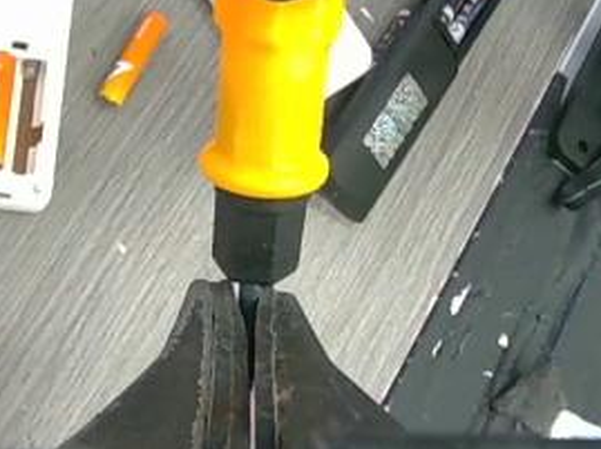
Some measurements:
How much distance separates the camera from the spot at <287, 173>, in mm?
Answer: Close to 123 mm.
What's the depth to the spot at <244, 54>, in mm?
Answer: Maybe 115 mm.
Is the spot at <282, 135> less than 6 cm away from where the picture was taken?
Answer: No.
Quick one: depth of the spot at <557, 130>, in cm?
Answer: Depth: 42.5 cm.
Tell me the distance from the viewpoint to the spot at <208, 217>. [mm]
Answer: That's 361 mm.
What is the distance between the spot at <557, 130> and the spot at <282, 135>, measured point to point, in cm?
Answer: Roughly 33.1 cm in a straight line.
